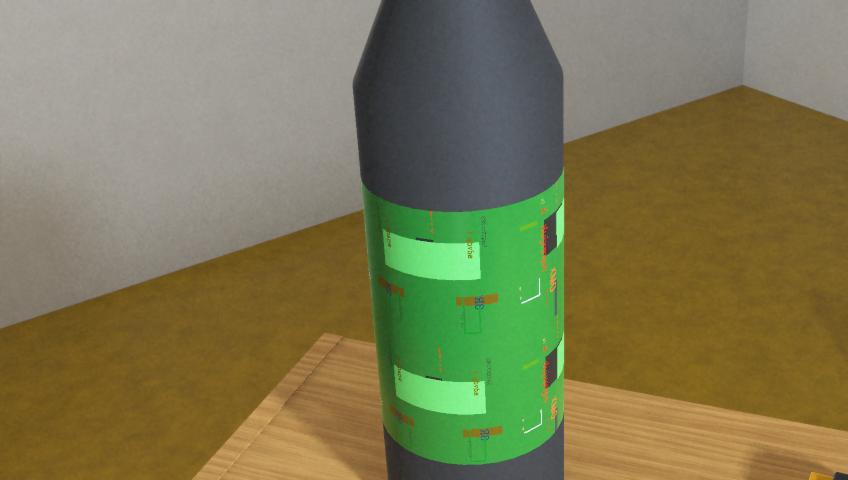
Input: What's the depth to the spot at (x=732, y=403)? Report lengths in m. Leave out the unit.
Output: 2.90
Input: depth from camera for the spot at (x=303, y=432)
Report lengths in m. Leave out the unit.
Output: 0.55
Input: the depth at the spot at (x=314, y=213)? Report lengths in m. Leave out the unit.
Output: 3.89
